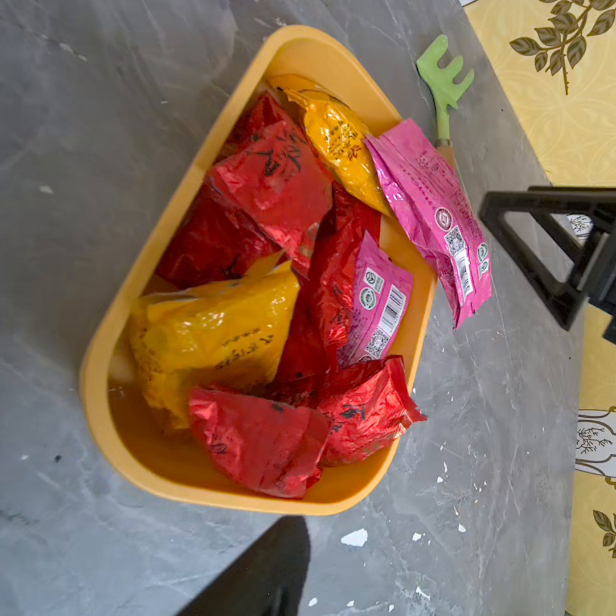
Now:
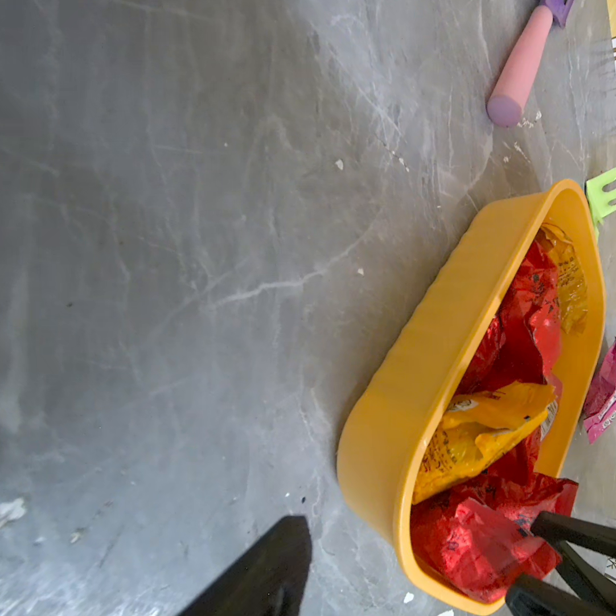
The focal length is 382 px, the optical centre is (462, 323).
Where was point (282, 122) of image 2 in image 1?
out of view
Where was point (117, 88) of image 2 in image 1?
out of view
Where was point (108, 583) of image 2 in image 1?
out of view
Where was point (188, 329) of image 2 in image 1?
out of view
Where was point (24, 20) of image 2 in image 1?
out of view
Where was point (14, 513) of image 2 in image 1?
out of view
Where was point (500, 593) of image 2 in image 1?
[289, 482]
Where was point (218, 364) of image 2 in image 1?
out of view
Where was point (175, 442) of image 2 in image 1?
out of view
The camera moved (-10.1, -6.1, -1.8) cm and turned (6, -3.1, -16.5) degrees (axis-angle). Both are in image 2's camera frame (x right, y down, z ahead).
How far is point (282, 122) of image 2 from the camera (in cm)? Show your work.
Same point in image 1: out of view, so can't triangulate
Estimated depth: about 16.4 cm
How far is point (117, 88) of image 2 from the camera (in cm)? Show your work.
Same point in image 1: out of view, so can't triangulate
Estimated depth: about 12.2 cm
